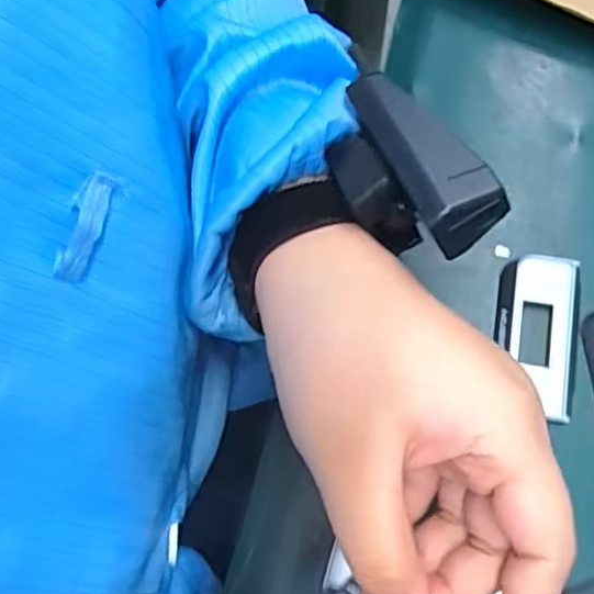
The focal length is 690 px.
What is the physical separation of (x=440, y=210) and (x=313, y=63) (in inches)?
3.78

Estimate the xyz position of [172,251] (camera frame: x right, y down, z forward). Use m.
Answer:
(-0.042, -0.016, 0.239)

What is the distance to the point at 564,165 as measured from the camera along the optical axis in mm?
338

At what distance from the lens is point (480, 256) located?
0.327 metres

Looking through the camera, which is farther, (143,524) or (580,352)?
(580,352)

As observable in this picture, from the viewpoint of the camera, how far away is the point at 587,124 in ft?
1.116

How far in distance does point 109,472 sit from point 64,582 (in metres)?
0.036

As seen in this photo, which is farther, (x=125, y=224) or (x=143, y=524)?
(x=143, y=524)

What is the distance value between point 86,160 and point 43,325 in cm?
5.1

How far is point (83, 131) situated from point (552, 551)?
0.185 meters

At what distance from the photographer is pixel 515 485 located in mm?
202

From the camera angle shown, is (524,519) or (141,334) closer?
(524,519)

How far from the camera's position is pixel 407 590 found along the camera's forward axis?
210mm

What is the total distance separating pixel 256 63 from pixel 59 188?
89mm

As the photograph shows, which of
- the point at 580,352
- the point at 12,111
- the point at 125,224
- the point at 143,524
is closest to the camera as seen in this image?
the point at 12,111

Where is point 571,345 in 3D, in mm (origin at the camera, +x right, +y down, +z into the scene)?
(128, 22, 316)

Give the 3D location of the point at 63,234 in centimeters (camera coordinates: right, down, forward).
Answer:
(-7.0, -1.9, 21.3)

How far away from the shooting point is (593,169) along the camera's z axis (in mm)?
334

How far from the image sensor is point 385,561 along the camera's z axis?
8.07 inches

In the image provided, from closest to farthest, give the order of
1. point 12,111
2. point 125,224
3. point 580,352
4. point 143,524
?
point 12,111, point 125,224, point 143,524, point 580,352

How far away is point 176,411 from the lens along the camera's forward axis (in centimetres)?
26.2

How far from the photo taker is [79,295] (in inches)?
8.56

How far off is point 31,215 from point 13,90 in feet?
0.117
